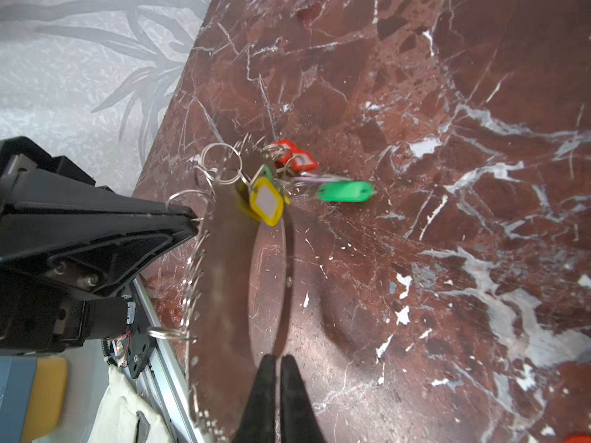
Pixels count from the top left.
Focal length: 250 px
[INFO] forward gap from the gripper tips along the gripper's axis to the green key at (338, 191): 14.7 centimeters
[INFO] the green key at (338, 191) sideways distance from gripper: 6.0 centimeters right
